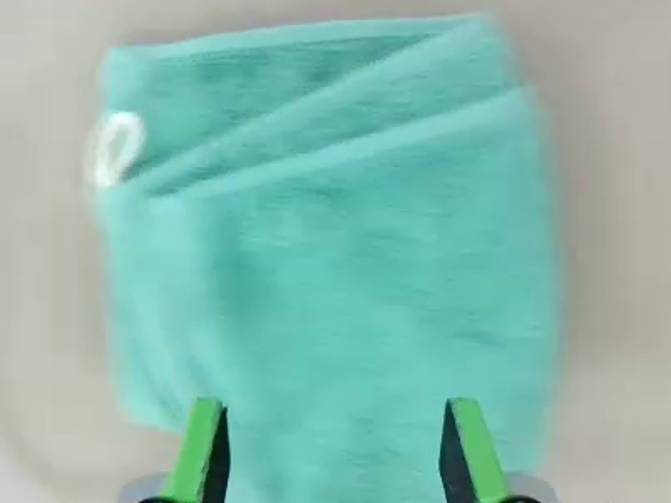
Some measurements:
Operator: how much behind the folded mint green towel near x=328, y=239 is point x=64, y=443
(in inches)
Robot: Point x=64, y=443 sits 3.4 in further back.
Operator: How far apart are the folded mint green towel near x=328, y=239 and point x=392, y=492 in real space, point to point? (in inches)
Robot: Estimated: 4.2 in.
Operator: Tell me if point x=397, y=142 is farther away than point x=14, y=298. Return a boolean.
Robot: False
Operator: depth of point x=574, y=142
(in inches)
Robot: I'd say 8.6 in.
